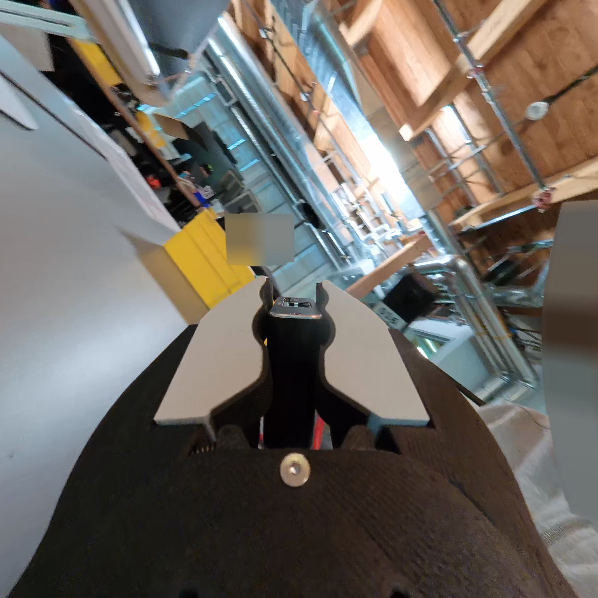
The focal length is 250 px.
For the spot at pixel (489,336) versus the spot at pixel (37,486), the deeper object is the spot at pixel (489,336).
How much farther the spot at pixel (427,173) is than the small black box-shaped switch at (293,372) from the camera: 254.4cm.
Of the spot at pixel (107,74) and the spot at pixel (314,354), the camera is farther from the spot at pixel (107,74).
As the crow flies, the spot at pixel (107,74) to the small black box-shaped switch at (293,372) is 285.1cm.
